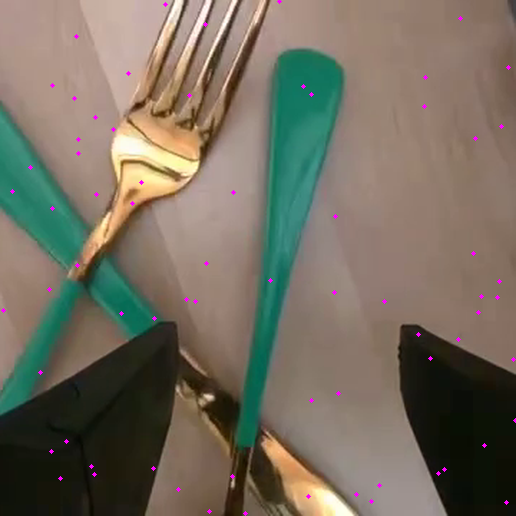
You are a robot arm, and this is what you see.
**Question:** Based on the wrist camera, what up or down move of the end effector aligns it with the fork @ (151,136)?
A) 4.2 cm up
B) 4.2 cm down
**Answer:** A

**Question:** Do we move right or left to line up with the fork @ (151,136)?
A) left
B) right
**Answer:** A

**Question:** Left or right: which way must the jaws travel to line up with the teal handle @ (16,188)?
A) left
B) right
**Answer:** A

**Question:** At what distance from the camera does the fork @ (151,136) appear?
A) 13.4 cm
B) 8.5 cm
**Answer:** A

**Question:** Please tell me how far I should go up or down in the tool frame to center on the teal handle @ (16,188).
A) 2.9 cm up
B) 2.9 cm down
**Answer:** A

